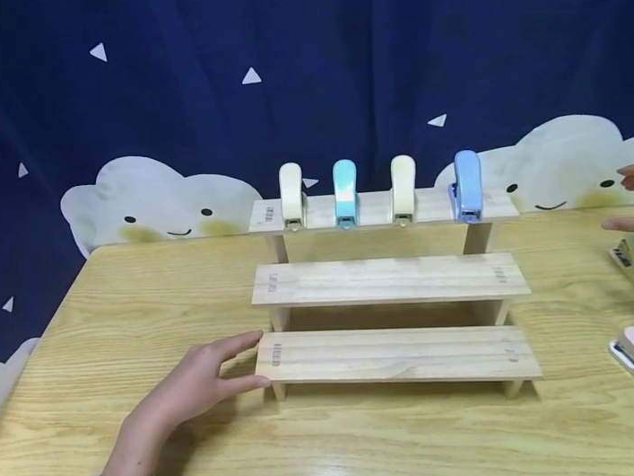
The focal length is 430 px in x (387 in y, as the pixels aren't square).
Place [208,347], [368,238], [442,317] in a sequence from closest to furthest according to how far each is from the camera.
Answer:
1. [208,347]
2. [442,317]
3. [368,238]

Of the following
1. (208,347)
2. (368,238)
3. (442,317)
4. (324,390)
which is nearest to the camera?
(208,347)

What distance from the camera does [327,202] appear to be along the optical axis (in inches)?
20.09

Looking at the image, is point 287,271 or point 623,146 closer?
point 287,271

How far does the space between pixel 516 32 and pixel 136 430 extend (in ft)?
1.978

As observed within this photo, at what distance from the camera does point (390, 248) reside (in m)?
0.683

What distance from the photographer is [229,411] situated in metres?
0.498

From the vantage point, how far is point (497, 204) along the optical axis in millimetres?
483

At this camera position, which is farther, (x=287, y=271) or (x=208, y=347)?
(x=287, y=271)

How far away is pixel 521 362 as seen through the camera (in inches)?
18.21

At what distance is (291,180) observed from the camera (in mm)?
474

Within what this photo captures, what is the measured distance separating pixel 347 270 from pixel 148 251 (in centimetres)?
41.0

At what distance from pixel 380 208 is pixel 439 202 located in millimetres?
67

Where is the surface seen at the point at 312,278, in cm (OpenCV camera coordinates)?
(-0.5, 5.1, 49.1)

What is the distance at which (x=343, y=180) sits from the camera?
18.57 inches

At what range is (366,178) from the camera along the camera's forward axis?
63.4cm

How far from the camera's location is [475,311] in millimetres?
582

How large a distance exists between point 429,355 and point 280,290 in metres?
0.178

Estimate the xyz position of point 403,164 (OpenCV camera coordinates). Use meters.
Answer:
(0.093, -0.089, 0.471)

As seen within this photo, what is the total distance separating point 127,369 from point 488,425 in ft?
1.406

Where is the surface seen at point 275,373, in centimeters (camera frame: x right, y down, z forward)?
(-4.6, 16.3, 47.0)

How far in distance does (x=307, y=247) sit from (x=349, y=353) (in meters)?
0.272

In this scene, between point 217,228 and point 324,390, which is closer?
point 324,390
